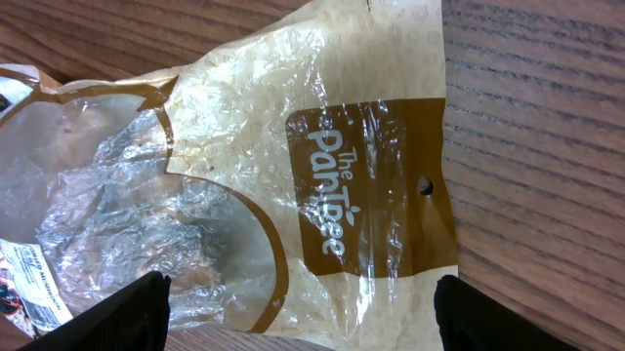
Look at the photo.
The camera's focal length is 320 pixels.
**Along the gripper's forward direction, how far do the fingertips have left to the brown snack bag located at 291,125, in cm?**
It's 5.0 cm.

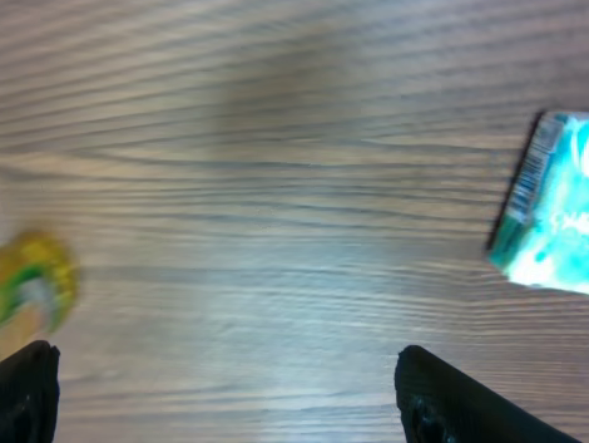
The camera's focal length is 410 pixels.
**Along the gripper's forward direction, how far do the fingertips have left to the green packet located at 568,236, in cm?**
It's 6.9 cm.

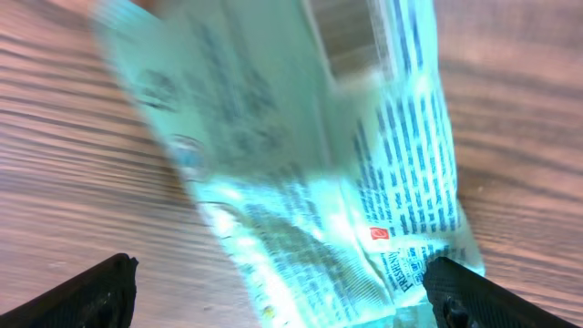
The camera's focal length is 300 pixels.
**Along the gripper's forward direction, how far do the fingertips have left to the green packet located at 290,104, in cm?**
It's 2.2 cm.

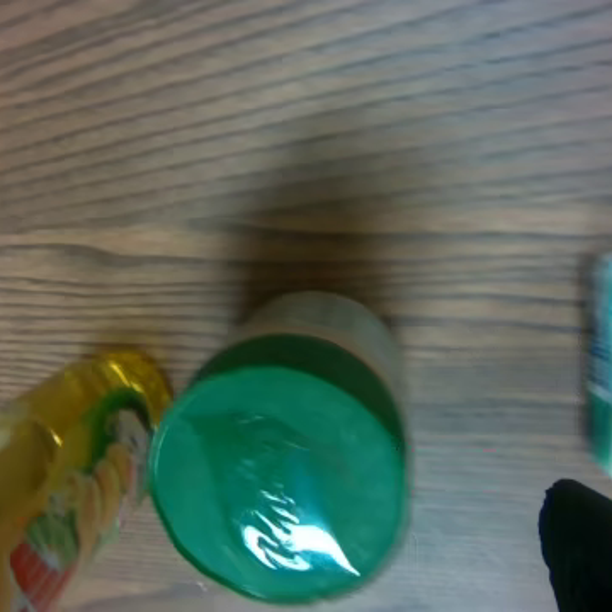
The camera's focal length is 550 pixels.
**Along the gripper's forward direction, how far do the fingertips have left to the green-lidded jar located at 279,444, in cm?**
It's 2.8 cm.

